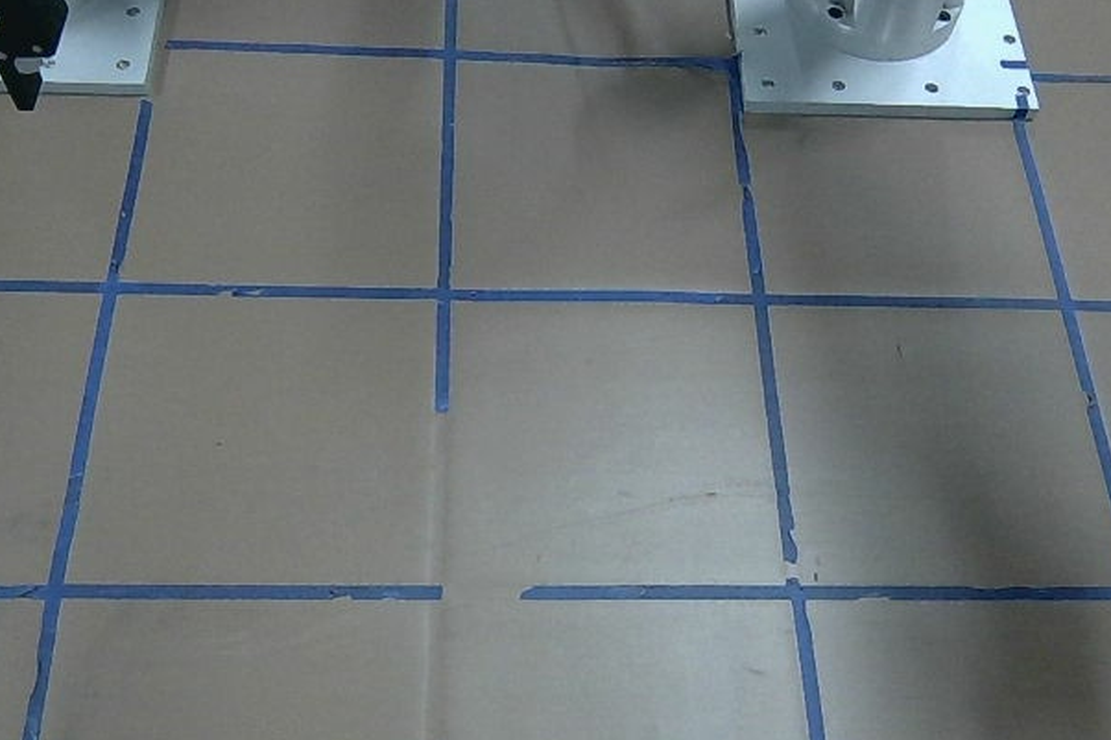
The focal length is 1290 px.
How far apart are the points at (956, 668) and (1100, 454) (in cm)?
21.0
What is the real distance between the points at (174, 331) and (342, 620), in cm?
26.3
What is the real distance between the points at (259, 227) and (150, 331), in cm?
11.8
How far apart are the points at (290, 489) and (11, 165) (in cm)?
37.2
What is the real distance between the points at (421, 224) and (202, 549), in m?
0.31
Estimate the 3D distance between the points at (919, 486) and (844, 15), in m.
0.42
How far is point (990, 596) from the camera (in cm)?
87.0
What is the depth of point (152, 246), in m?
0.98
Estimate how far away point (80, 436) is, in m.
0.90
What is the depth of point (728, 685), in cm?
83.1
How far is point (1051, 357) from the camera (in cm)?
96.9
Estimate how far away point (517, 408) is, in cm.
92.5
